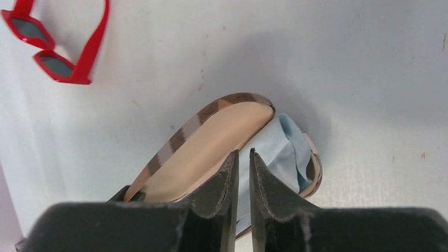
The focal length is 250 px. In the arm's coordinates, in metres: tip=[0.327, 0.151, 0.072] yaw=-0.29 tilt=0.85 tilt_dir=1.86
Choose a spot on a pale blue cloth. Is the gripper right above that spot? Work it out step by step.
Pale blue cloth: at (285, 145)
Going straight down, the gripper lands at: (273, 141)
Offset right in the image ≈ 0.009 m
Offset up in the image ≈ -0.002 m
Image right, in the arm's axes = (cos(yaw), sin(yaw)) = (cos(-0.29), sin(-0.29)) = (0.958, -0.286)
Image up, in the arm's axes = (-sin(yaw), cos(yaw)) = (0.286, 0.958)
Move = offset right × image right + offset up × image up = 0.009 × (0.958, -0.286) + (-0.002) × (0.286, 0.958) = (0.008, -0.004) m
Target = tip + move = (0.327, 0.151) + (0.008, -0.004) = (0.335, 0.147) m
Length of the move = √(0.008² + (-0.004)²) = 0.009 m
Lined up (within 0.02 m)? 0.009 < 0.02, so yes
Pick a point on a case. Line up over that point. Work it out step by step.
Case: at (210, 143)
Going straight down, the gripper lands at: (273, 141)
Offset right in the image ≈ -0.049 m
Offset up in the image ≈ -0.005 m
Image right, in the arm's axes = (cos(yaw), sin(yaw)) = (cos(-0.29), sin(-0.29)) = (0.958, -0.286)
Image up, in the arm's axes = (-sin(yaw), cos(yaw)) = (0.286, 0.958)
Move = offset right × image right + offset up × image up = -0.049 × (0.958, -0.286) + (-0.005) × (0.286, 0.958) = (-0.048, 0.009) m
Target = tip + move = (0.327, 0.151) + (-0.048, 0.009) = (0.279, 0.160) m
Length of the move = √((-0.048)² + 0.009²) = 0.049 m
Lined up before the move (within 0.02 m)? 0.049 ≥ 0.02, so no
